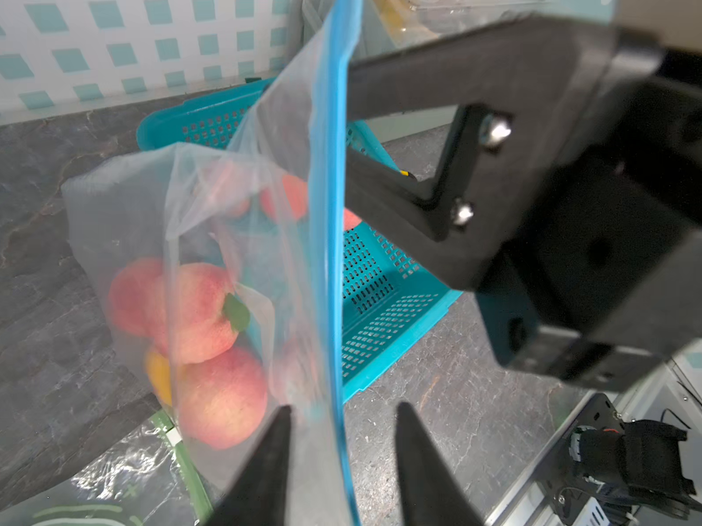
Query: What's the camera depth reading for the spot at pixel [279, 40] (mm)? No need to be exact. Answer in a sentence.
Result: I'd estimate 523 mm.
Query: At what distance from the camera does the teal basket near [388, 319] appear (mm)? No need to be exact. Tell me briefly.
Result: 387 mm.
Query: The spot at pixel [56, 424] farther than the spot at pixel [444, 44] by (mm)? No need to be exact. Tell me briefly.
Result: Roughly 228 mm.
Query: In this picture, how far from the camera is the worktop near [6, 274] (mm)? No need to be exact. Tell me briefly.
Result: Depth: 317 mm.
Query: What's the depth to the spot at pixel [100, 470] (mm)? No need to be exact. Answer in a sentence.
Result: That's 291 mm.
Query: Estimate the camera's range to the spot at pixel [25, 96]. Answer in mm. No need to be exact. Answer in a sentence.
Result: It's roughly 384 mm from the lens.
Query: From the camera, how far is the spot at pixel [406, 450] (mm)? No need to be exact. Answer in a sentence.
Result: The camera is 78 mm from the spot at pixel [406, 450].
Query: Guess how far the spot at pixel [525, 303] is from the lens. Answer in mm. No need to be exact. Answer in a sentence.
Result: I'd estimate 74 mm.
